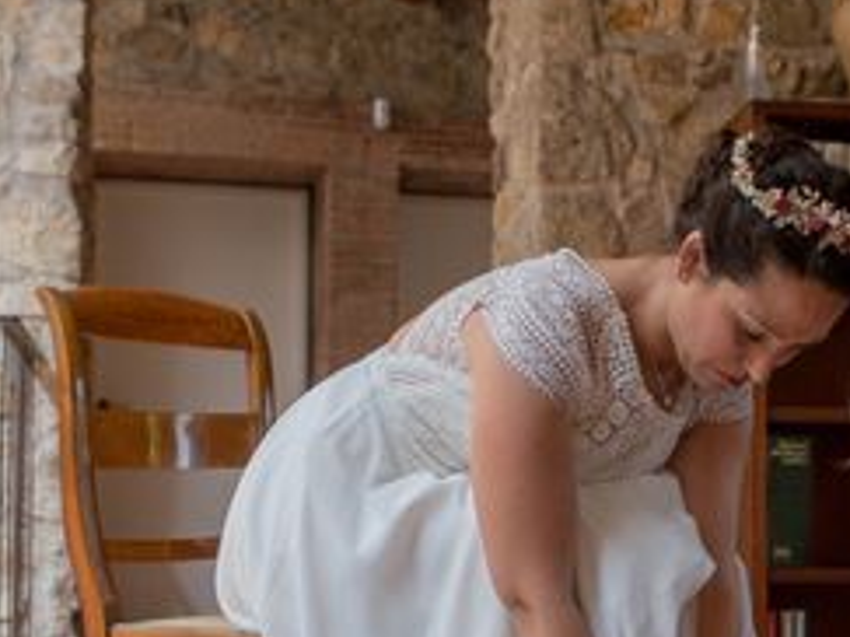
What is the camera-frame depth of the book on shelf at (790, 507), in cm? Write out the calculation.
Edges: (792, 435), (788, 565)
True size across the line of sight ≈ 29.4 cm
Apparent size = √((792 − 788)² + (565 − 435)²) = 130 px
Focal length ≈ 1720 px
Distance = focal length × true size ÷ apparent size = 1720 × 29.4 ÷ 130 = 389.0 cm
